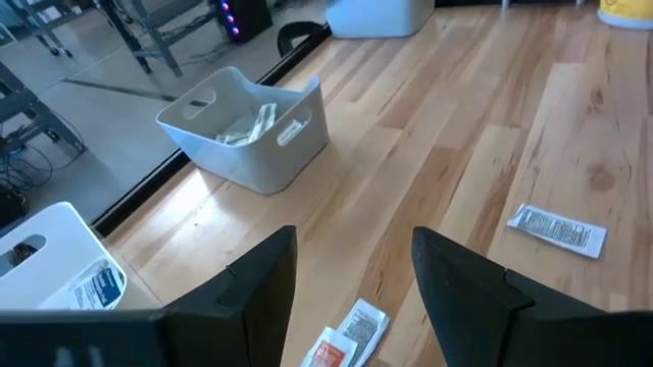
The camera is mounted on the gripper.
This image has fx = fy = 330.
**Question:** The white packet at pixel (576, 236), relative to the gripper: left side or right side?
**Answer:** Right

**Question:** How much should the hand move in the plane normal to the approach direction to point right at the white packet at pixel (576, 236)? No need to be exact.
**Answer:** Right: 186 mm and down: 70 mm

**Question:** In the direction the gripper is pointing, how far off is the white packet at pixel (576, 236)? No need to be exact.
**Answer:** 135 mm

